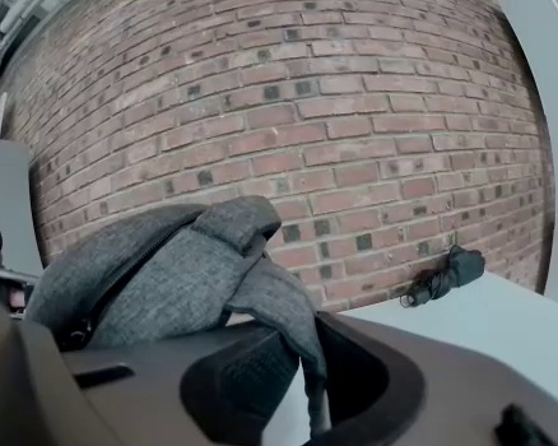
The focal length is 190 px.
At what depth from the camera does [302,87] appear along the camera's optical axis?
1.361ft

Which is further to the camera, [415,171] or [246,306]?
[415,171]

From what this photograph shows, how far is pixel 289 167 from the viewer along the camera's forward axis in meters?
0.446

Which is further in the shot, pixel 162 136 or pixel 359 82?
pixel 162 136

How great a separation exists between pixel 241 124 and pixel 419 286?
0.597 m

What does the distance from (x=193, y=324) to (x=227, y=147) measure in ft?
1.465

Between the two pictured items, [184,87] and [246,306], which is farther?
[184,87]

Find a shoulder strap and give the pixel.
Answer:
[279, 309]

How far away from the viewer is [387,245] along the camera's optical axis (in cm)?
45.4

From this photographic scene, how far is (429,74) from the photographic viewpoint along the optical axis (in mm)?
371

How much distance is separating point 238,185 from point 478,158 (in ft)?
2.384

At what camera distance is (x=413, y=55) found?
14.46 inches

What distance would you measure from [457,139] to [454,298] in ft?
1.507

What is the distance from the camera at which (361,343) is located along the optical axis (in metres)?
0.066

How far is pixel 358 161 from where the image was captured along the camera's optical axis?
43.1 cm

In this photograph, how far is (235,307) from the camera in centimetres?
8.4

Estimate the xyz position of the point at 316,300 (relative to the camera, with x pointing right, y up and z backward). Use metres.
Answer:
(0.097, -0.208, -0.488)

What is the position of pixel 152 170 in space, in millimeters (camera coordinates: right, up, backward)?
(-343, 138, -471)
